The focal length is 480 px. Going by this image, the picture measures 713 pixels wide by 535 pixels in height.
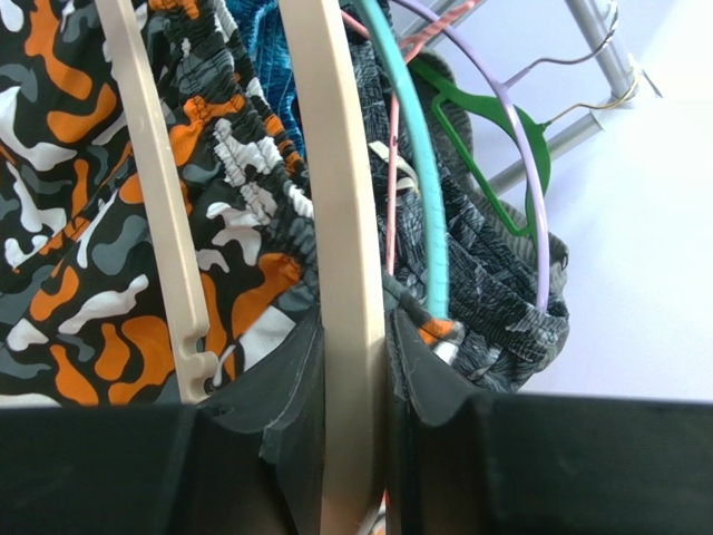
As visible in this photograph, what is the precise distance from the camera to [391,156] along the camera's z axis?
1.245 feet

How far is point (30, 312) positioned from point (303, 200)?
0.160 metres

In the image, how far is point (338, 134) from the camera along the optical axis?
0.385ft

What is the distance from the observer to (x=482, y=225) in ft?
1.204

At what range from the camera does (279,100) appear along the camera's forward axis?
337mm

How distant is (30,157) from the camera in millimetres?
246

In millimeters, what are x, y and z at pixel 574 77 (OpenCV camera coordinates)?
(256, -223, 560)

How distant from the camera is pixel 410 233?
0.375 meters

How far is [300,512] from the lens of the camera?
0.265 ft

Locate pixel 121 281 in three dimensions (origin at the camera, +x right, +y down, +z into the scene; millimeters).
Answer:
(-103, 6, 208)

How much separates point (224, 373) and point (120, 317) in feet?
0.261

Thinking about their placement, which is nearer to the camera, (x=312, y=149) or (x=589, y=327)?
(x=312, y=149)

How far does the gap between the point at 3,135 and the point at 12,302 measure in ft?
0.332

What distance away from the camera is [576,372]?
0.557 metres

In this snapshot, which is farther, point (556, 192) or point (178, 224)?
point (556, 192)

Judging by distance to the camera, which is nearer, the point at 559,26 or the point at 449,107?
the point at 449,107

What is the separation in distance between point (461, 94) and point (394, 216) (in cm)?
14.4
